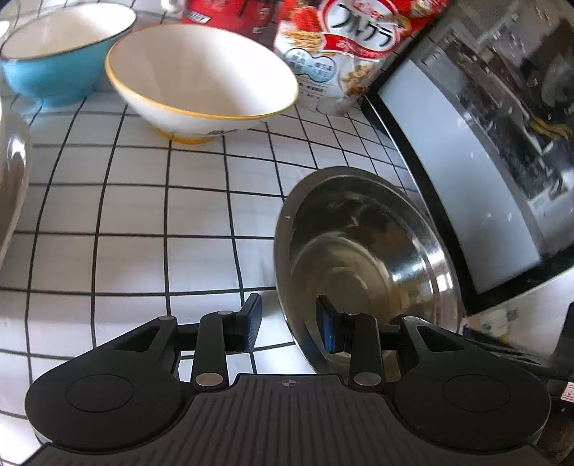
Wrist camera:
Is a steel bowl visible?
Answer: yes
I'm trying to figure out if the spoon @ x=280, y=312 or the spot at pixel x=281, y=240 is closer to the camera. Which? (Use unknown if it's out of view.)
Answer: unknown
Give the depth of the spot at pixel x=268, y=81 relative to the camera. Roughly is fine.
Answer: 21cm
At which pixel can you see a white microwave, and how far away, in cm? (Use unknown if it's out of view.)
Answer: unknown
